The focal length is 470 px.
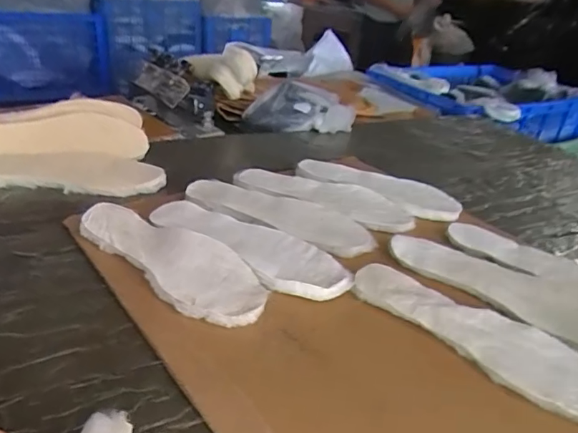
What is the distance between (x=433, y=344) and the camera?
0.479m

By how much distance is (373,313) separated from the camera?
20.43 inches

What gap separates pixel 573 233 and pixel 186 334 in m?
0.614

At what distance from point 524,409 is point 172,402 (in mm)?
311

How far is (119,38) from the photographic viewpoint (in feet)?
8.600

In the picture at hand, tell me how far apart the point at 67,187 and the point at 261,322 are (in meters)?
0.396

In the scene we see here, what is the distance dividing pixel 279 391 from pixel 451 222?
0.413 m

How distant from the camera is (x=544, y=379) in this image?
1.455 feet

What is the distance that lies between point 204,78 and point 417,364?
2.601 ft

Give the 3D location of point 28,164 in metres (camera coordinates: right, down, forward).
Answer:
(-0.405, -0.081, 0.737)

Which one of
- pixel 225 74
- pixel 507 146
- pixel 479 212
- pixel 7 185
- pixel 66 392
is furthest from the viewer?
pixel 507 146

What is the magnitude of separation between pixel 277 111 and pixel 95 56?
196.8 centimetres

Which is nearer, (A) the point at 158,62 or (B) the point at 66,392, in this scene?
(B) the point at 66,392

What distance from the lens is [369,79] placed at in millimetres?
1532

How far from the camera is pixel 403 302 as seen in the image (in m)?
0.521

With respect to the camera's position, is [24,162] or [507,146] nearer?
[24,162]

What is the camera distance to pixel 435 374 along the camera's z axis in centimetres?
44.5

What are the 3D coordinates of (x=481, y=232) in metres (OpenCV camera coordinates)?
(0.274, 0.022, 0.676)

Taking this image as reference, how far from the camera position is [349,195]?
741mm

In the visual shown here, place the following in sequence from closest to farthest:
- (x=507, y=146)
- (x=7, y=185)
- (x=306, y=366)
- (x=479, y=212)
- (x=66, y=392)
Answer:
(x=66, y=392), (x=306, y=366), (x=7, y=185), (x=479, y=212), (x=507, y=146)

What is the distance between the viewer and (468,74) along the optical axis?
1776 mm

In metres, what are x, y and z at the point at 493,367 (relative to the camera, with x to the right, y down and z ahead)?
(0.197, 0.145, 0.457)

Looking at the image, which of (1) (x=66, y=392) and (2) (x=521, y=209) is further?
(2) (x=521, y=209)
